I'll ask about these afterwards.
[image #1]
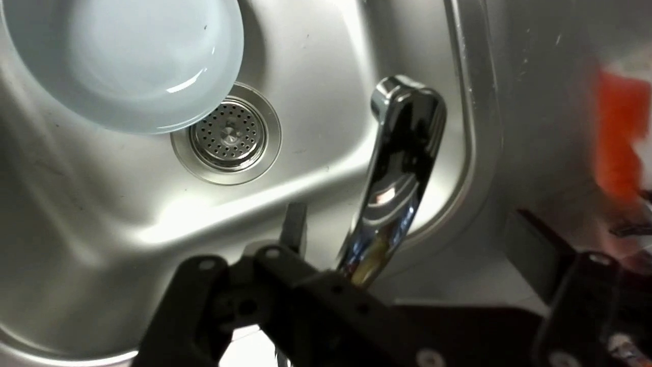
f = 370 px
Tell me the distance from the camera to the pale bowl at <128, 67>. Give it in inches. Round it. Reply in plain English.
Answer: The depth is 15 in.
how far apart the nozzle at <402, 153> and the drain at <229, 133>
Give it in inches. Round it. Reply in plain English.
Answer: That's roughly 12 in.
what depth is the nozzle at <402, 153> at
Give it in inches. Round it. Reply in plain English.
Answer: Around 6 in.
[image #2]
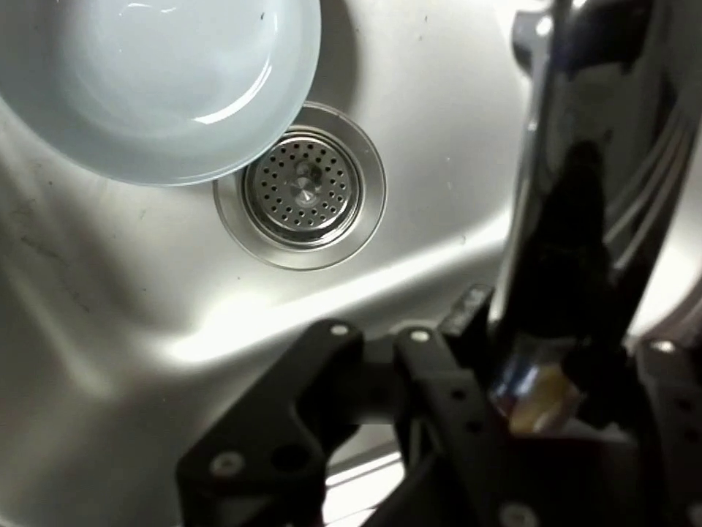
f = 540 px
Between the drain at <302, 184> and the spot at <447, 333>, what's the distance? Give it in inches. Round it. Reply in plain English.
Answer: Roughly 11 in in a straight line.
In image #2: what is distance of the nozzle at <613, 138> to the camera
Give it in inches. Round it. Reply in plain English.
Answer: Depth: 4 in.
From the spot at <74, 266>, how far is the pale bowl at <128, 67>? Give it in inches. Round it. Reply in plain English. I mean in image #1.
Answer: Best guess: 9 in.
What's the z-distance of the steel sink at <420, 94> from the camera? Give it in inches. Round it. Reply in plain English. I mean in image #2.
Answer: That's 15 in.
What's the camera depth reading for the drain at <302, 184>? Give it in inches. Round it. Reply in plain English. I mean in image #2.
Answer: 15 in from the camera.
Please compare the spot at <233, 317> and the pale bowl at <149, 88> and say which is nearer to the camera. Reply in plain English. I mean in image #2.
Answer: Looks like the pale bowl at <149, 88>.
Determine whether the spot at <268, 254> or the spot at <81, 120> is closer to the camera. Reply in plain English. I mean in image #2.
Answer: The spot at <81, 120> is nearer.
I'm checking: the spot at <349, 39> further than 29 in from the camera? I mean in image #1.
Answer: no
